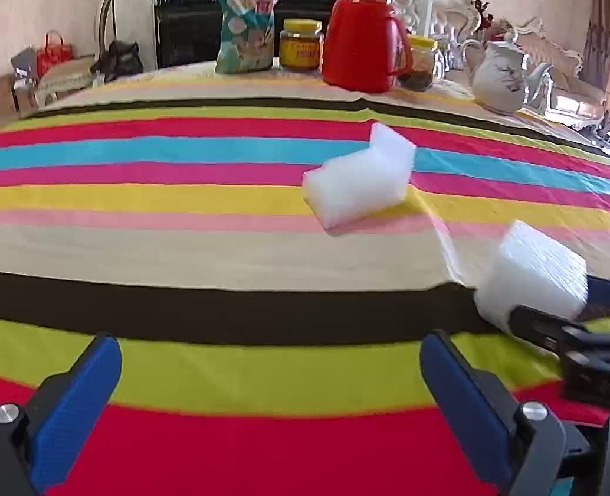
What is the depth value of the point at (118,65), in meters? Digits only.

1.799

What depth does the camera see the point at (452,192) at, in meters? Digits only.

0.355

If I drew a straight line from the point at (170,382) to the point at (226,128), how long would it be, in meters? Digits only.

0.337

the point at (160,367) further from lens than the point at (119,27)
Return a boolean.

false

What is the depth value of the point at (226,128), in meters? Digits only.

0.426

